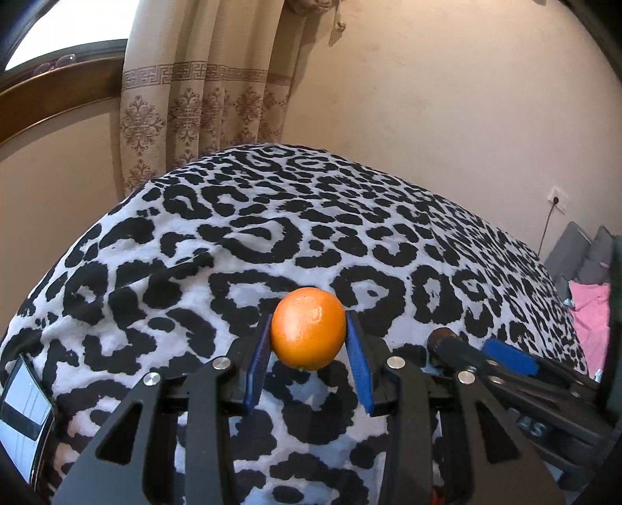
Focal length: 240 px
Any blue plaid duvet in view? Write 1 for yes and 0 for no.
0

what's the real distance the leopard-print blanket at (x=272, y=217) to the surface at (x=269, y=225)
Best guess: 1.9cm.

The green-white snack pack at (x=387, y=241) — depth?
I don't see a green-white snack pack.

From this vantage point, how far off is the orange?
The orange sits about 10.0cm away.

